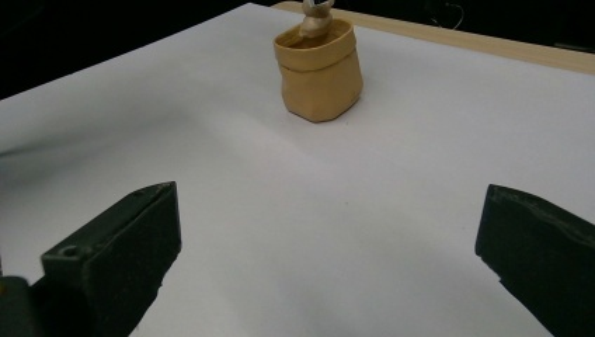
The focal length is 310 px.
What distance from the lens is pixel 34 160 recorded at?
0.343 meters

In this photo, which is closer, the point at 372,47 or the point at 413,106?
the point at 413,106

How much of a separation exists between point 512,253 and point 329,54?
22.2 centimetres

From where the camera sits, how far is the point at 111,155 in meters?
0.326

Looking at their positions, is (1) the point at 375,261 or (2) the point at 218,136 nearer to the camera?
(1) the point at 375,261

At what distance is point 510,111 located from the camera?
10.93 inches

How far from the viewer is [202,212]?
24.7 cm

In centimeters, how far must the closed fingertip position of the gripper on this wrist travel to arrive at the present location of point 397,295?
10.6

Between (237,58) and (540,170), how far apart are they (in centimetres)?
39.1

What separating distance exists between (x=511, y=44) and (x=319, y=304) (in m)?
0.432

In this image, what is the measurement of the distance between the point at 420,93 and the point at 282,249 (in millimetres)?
222

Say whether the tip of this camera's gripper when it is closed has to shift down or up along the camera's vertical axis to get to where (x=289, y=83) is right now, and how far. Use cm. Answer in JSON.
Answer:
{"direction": "up", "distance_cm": 8.7}

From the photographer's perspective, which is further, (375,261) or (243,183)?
(243,183)

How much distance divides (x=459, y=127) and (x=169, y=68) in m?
0.413

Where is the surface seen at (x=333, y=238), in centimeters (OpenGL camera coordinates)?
(2.5, -4.8, -21.1)

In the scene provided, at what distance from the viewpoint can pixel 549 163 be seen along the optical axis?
22.9cm

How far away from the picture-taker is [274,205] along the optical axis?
0.240m

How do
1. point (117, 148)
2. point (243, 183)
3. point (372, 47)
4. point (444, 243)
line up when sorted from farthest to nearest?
1. point (372, 47)
2. point (117, 148)
3. point (243, 183)
4. point (444, 243)

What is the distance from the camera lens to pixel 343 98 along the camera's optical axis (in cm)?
29.7

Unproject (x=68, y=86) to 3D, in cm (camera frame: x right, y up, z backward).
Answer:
(-36.4, 13.0, -48.1)

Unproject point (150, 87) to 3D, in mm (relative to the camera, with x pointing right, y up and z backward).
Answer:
(-206, 113, -428)

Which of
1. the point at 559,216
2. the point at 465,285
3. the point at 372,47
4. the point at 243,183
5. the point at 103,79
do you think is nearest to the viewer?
the point at 559,216

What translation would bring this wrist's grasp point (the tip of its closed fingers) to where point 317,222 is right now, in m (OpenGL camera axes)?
(0.006, -0.033, -0.110)

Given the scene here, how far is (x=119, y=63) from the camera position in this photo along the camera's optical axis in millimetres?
515

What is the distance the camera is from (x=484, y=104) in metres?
0.289

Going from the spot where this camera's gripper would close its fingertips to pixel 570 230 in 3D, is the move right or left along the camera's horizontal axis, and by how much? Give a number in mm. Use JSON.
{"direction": "right", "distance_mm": 48}

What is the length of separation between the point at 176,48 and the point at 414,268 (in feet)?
1.691
